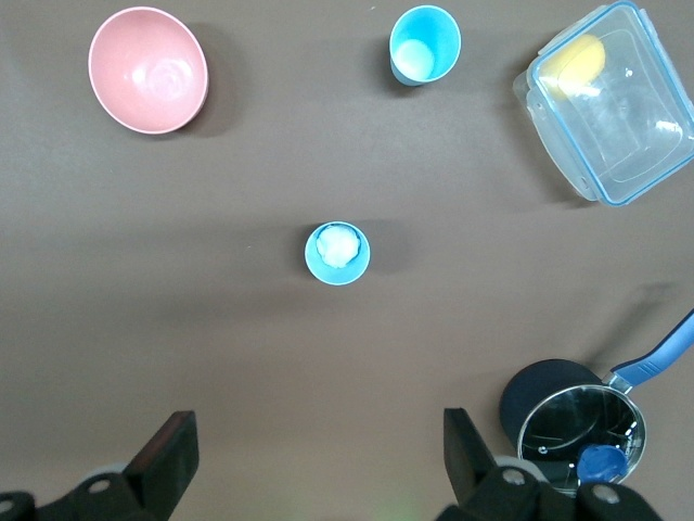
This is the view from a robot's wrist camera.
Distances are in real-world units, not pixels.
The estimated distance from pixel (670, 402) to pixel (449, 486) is 14.1 in.
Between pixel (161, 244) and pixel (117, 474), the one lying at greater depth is pixel (161, 244).
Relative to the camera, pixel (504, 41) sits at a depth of 20.4 in.
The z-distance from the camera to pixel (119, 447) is 25.5 in.
